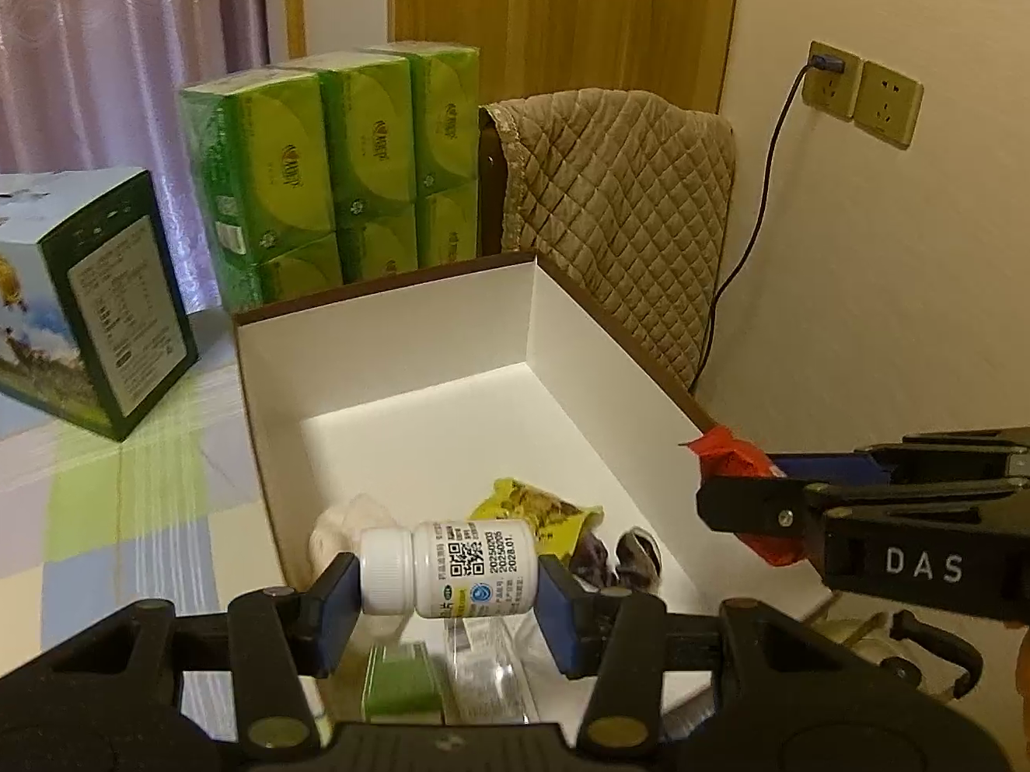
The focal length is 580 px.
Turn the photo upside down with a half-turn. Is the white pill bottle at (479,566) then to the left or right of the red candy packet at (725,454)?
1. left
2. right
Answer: 2
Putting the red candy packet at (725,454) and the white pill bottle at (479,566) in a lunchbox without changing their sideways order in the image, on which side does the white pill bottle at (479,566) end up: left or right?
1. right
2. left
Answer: 2
